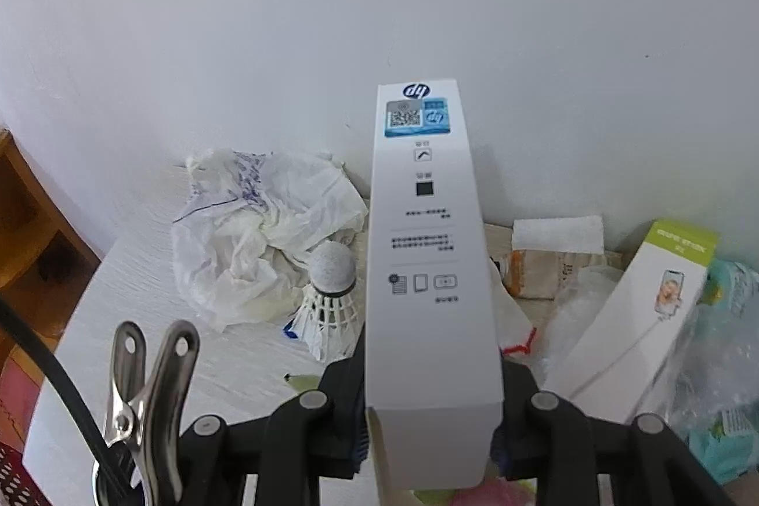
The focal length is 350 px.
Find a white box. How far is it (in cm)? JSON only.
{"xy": [430, 263], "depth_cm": 8.9}
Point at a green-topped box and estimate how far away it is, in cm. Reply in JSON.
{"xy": [636, 321], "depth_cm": 16.7}
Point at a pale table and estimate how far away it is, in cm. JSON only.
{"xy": [207, 356], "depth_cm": 21.4}
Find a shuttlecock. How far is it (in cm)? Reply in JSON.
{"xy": [329, 304], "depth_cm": 19.0}
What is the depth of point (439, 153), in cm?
10.8
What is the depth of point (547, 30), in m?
0.17
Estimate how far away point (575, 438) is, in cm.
6.2
